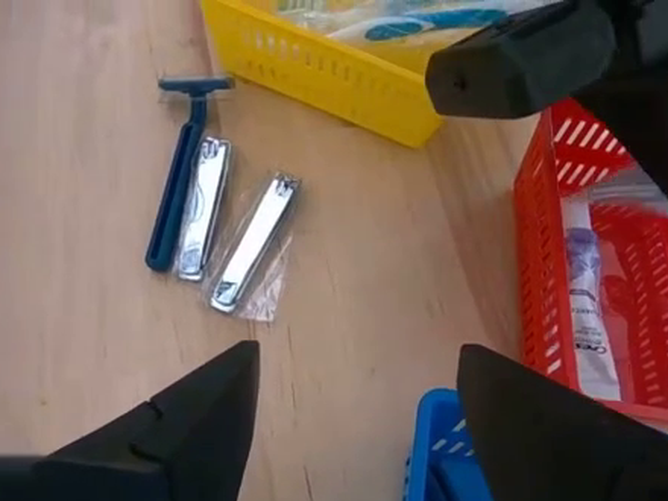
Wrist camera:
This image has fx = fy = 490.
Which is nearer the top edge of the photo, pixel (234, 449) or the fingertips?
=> the fingertips
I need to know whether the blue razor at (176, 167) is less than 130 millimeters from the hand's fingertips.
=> no
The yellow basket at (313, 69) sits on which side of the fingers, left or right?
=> left
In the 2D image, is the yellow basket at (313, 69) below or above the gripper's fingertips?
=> above
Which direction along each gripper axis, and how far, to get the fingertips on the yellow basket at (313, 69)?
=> left by 16 millimeters / up by 66 millimeters / forward by 179 millimeters
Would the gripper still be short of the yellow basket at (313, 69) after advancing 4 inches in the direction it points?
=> yes
